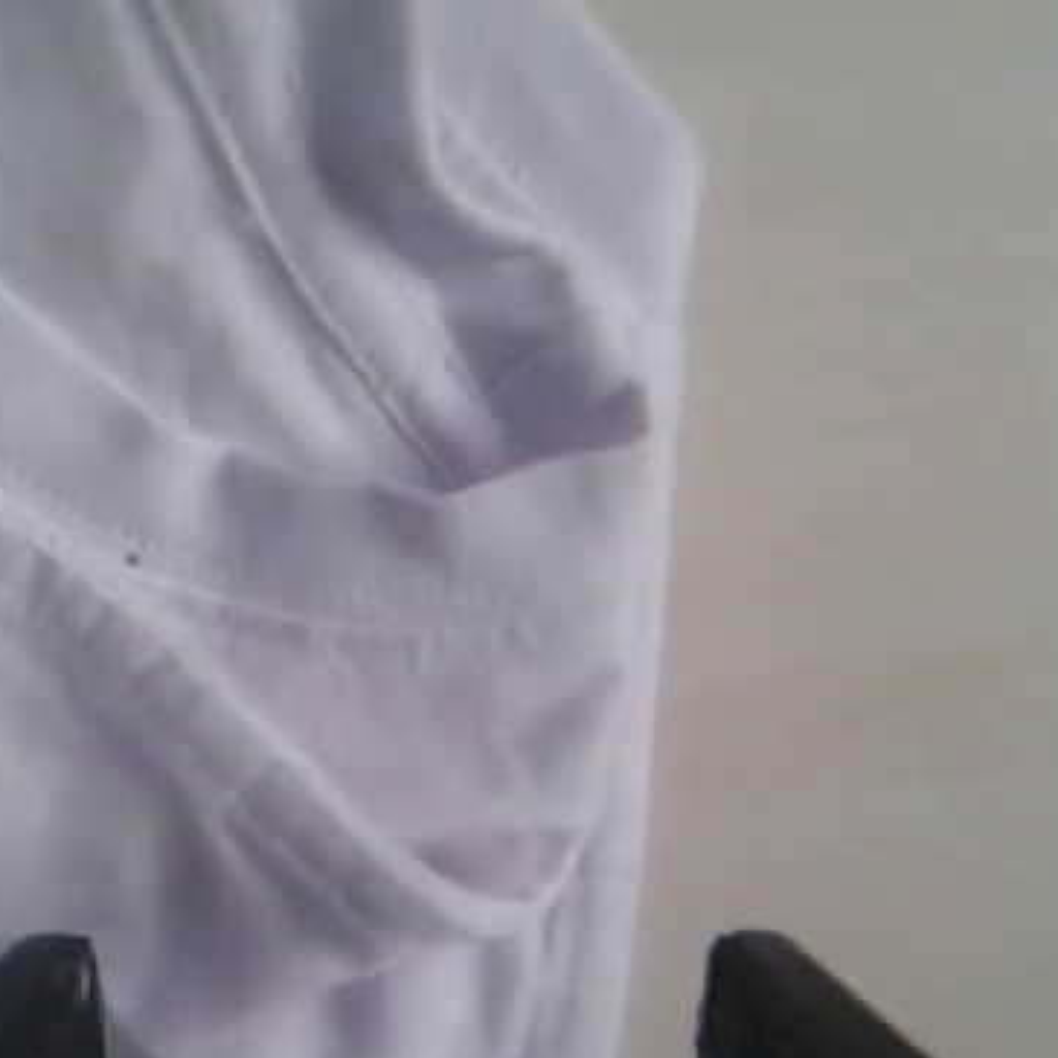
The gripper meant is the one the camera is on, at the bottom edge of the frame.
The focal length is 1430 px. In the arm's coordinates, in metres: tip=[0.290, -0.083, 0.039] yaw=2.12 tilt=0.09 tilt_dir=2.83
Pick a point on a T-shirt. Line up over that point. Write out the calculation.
T-shirt: pixel (193, 637)
Going straight down, the gripper lands at: (376, 821)
Gap right in the image: about -0.021 m
Gap up in the image: about 0.020 m
Image right, in the arm's axes = (cos(yaw), sin(yaw)) = (cos(2.12), sin(2.12)) = (-0.522, 0.853)
Image up, in the arm's axes = (-sin(yaw), cos(yaw)) = (-0.853, -0.522)
Move = gap right * image right + gap up * image up = -0.021 * (-0.522, 0.853) + 0.020 * (-0.853, -0.522) = (-0.006, -0.028) m
Target = tip + move = (0.290, -0.083) + (-0.006, -0.028) = (0.284, -0.111) m
Distance to move = sqrt((-0.006)^2 + (-0.028)^2) = 0.029 m
Lined up to begin with (within 0.02 m)? 0.029 >= 0.02, so no
